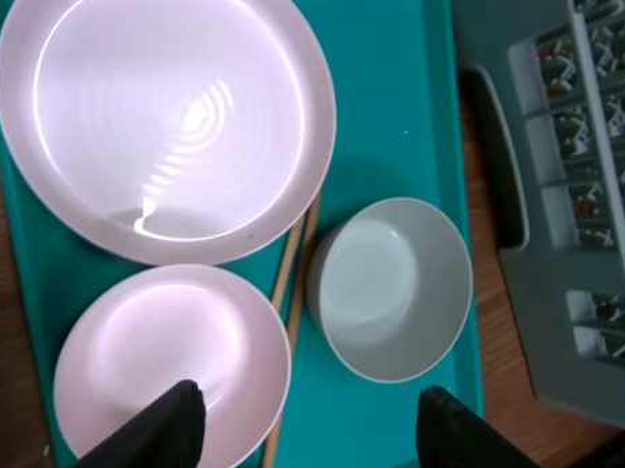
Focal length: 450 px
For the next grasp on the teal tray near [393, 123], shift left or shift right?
right
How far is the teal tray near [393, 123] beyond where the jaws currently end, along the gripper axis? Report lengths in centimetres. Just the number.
26.9
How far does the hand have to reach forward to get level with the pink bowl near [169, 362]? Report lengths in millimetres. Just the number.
138
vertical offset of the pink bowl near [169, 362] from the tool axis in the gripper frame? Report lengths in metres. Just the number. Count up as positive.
-0.107
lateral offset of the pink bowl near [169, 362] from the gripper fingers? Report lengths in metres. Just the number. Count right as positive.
-0.085
